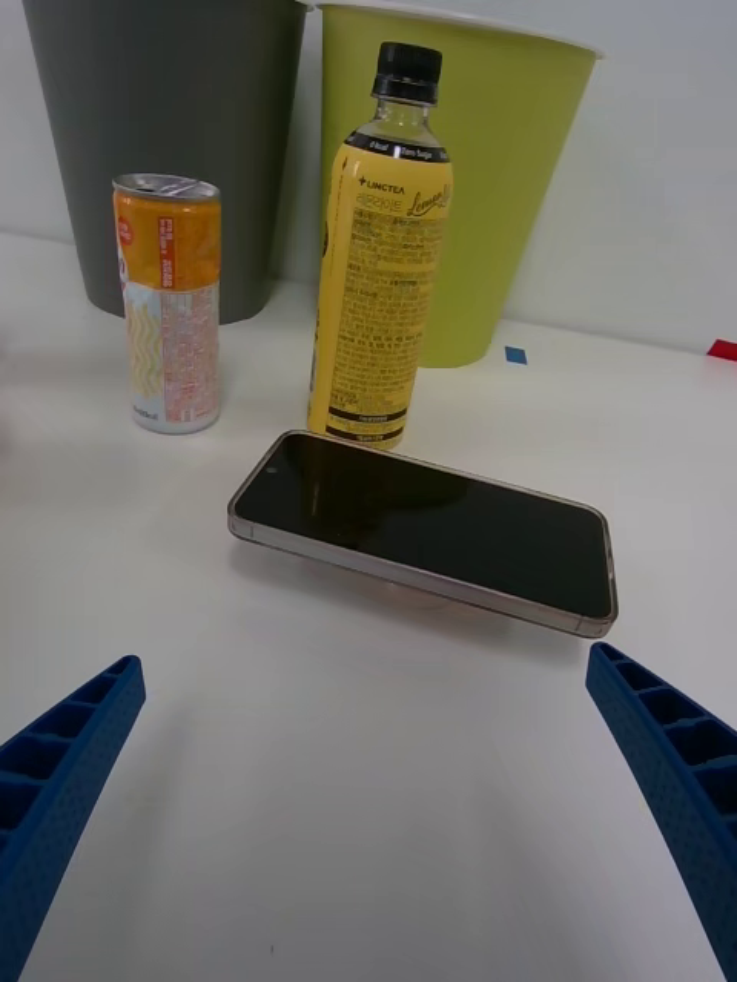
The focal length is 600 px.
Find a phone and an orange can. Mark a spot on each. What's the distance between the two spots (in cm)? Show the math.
Phone: pixel (522, 554), depth ≈ 25.4 cm
Orange can: pixel (168, 243), depth ≈ 29.4 cm
Difference in the image plane ≈ 22.1 cm
Depth difference = 29.4 − 25.4 = 4.0 cm
Total distance = √(difference in the image plane² + depth difference²) = √(22.1² + 4.0²) = 22.5 cm
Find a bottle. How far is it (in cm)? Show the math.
Position in the image: (390, 195)
Edge pixels: (325, 234), (439, 254)
Size in the image = √((439 − 325)² + (254 − 234)²) = 116 px
True size ≈ 6.0 cm
Distance = focal length × true size / size in the image = 600 × 6.0 / 116 = 31.0 cm
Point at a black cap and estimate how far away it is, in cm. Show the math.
Position in the image: (410, 72)
Edge pixels: (378, 68), (438, 77)
Size in the image = √((438 − 378)² + (77 − 68)²) = 61 px
True size ≈ 2.8 cm
Distance = focal length × true size / size in the image = 600 × 2.8 / 61 = 27.5 cm
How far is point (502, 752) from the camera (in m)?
0.220
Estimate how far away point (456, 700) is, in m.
0.236
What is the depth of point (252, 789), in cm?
19.5
